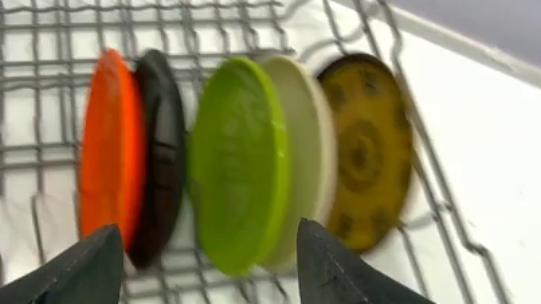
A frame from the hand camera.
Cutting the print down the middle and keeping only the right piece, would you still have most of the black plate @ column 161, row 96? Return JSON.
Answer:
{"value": "no"}
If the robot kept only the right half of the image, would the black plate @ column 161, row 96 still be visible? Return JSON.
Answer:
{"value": "no"}
